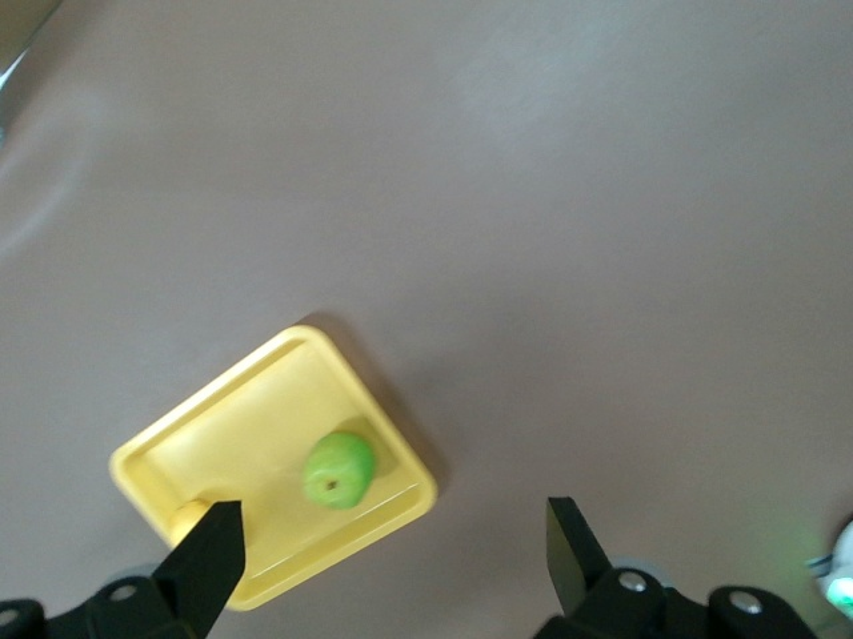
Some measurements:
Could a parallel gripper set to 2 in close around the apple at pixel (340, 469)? no
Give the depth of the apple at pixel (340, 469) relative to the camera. 0.545 m
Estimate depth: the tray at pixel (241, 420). 0.616 m
